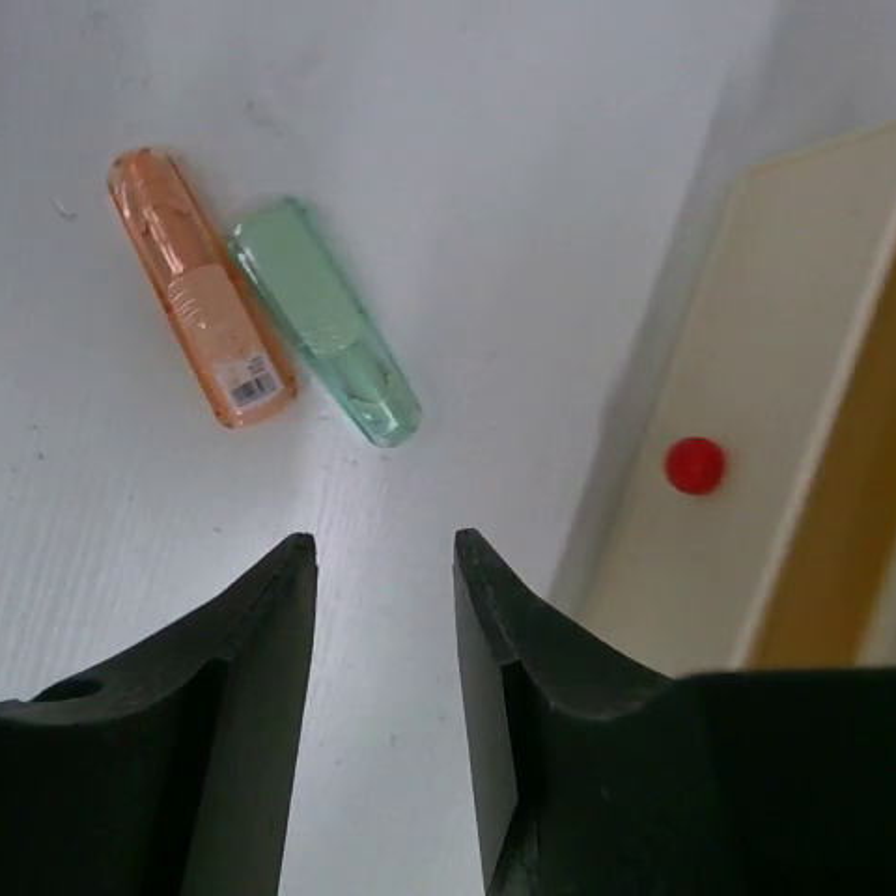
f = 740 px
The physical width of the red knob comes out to 1.8 cm.
